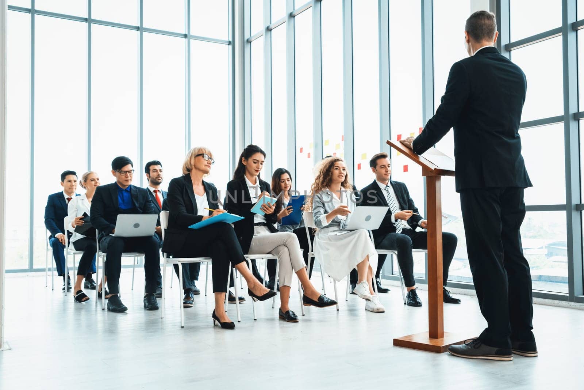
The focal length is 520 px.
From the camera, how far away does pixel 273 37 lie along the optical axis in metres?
8.09

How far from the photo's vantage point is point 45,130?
23.4ft

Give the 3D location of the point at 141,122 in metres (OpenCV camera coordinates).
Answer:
(-2.25, -1.08, 7.80)

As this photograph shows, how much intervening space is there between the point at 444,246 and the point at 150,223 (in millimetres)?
2339

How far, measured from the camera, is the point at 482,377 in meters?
2.03

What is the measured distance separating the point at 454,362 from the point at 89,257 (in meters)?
3.46

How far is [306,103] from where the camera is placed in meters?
7.28

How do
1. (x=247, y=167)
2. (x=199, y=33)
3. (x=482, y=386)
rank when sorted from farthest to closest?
(x=199, y=33)
(x=247, y=167)
(x=482, y=386)

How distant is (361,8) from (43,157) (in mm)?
4619

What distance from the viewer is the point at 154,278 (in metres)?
4.05

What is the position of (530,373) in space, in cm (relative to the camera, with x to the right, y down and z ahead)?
(95, 71, 207)

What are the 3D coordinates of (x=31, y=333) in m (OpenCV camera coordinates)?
(-1.51, 0.81, 3.03)

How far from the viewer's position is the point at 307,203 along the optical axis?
4.23 m

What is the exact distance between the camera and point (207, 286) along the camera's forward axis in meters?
4.69

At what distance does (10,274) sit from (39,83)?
2592 millimetres

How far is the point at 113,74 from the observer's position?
7707 millimetres

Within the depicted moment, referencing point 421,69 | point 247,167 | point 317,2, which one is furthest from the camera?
point 317,2

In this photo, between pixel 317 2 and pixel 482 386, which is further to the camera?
pixel 317 2

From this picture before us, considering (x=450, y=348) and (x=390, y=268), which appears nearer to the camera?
(x=450, y=348)

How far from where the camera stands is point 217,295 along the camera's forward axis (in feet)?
10.5

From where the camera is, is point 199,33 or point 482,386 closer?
point 482,386

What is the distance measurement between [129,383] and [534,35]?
410 centimetres

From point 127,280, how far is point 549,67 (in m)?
5.07
